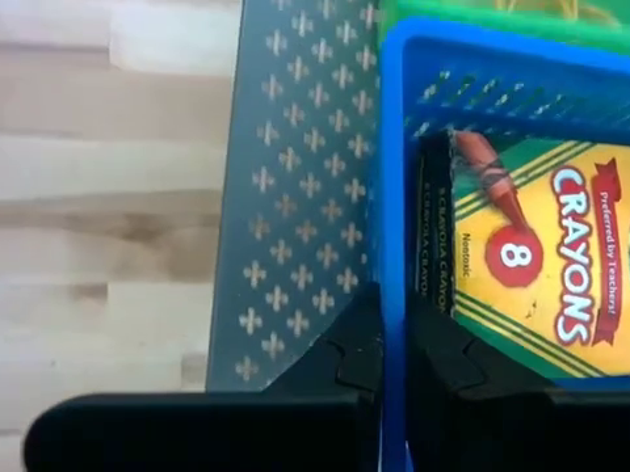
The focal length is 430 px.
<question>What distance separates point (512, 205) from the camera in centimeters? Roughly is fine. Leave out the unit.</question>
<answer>14</answer>
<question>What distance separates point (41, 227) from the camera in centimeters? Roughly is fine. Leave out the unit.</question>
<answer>27</answer>
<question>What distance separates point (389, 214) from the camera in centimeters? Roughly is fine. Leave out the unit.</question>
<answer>10</answer>
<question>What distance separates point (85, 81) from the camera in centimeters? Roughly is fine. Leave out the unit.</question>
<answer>27</answer>
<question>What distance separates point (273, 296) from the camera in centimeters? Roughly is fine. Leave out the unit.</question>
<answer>15</answer>
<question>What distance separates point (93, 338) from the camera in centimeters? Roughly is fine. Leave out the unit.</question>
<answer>27</answer>
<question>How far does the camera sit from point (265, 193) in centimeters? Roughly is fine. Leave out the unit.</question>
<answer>15</answer>
